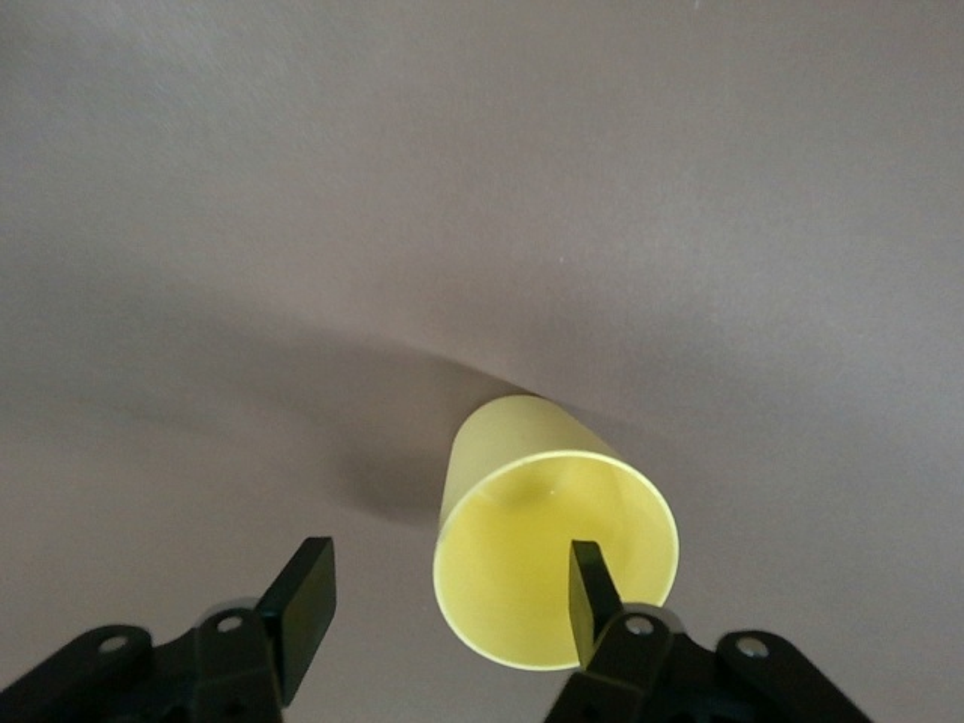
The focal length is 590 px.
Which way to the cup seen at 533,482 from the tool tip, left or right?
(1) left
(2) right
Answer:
2
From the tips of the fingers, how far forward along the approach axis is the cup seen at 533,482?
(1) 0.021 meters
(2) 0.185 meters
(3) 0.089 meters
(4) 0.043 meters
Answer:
3
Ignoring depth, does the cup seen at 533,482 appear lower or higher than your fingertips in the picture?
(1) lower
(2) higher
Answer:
2
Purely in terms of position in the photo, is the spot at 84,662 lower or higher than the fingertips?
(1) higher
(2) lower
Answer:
2
